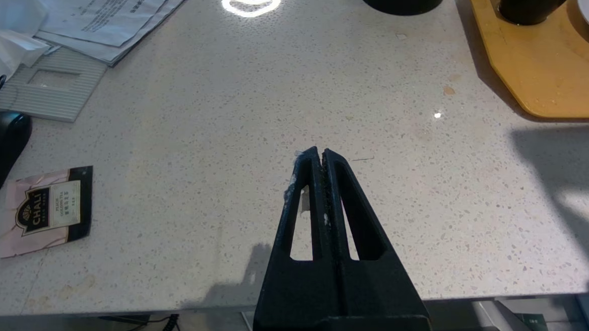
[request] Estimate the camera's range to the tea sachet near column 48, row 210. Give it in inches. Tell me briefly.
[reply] It's 14.4 inches away.
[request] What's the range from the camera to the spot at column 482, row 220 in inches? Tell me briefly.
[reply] Maybe 13.3 inches.
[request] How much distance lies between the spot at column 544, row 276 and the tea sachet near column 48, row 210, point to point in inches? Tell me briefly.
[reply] I get 20.8 inches.
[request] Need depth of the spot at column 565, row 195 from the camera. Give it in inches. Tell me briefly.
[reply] It's about 13.7 inches away.
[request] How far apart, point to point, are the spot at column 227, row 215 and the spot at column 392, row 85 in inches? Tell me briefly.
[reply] 10.7 inches or so.
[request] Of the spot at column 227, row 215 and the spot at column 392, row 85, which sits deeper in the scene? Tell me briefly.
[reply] My answer is the spot at column 392, row 85.
